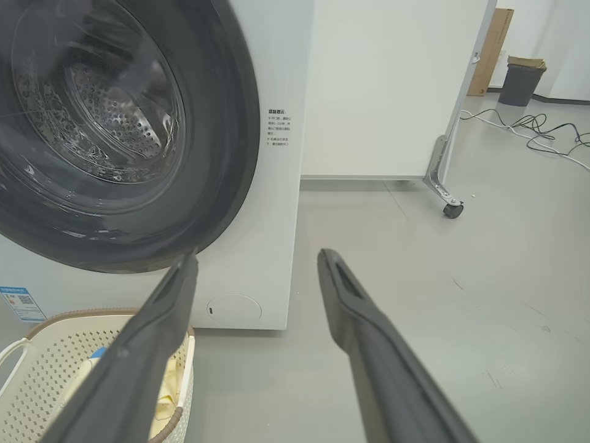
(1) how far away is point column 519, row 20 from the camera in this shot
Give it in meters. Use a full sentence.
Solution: Point column 519, row 20 appears at a camera distance of 2.658 meters.
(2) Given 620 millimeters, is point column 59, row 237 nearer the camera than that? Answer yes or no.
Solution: Yes.
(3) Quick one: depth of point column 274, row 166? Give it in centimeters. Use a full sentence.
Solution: Point column 274, row 166 is at a depth of 42.1 centimeters.
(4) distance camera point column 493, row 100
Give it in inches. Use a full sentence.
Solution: In this image, the depth of point column 493, row 100 is roughly 105.0 inches.
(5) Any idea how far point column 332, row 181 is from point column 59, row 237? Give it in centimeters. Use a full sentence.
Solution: distance from point column 332, row 181 to point column 59, row 237 is roughly 101.3 centimeters
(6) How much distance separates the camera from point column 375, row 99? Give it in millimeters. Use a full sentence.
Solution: Measured from the camera, point column 375, row 99 is 1009 millimeters away.
